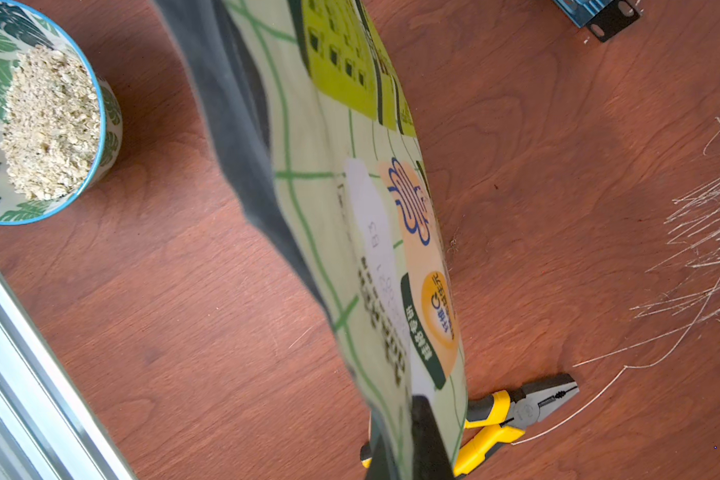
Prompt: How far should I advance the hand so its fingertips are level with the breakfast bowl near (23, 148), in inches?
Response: 5.9in

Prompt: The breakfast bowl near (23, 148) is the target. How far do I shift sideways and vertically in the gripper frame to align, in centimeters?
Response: 24.8cm left, 2.8cm up

